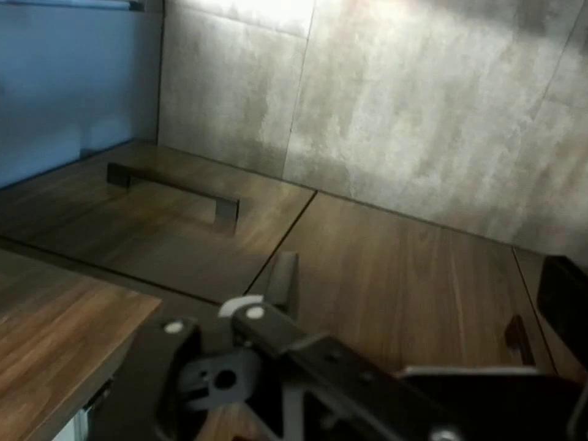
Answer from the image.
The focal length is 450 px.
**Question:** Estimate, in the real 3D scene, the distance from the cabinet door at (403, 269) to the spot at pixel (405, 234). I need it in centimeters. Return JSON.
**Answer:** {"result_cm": 13.3}

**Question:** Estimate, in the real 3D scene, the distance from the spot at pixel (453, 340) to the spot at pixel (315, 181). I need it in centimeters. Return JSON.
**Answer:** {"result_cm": 53.1}

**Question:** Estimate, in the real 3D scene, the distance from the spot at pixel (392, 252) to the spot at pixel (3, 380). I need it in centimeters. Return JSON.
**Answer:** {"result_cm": 58.1}

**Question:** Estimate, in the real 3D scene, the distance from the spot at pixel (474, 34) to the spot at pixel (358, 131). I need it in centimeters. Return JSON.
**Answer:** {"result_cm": 28.2}

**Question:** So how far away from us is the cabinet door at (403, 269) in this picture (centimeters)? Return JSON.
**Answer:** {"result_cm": 69.5}

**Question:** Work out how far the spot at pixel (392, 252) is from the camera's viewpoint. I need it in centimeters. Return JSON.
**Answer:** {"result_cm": 74.1}

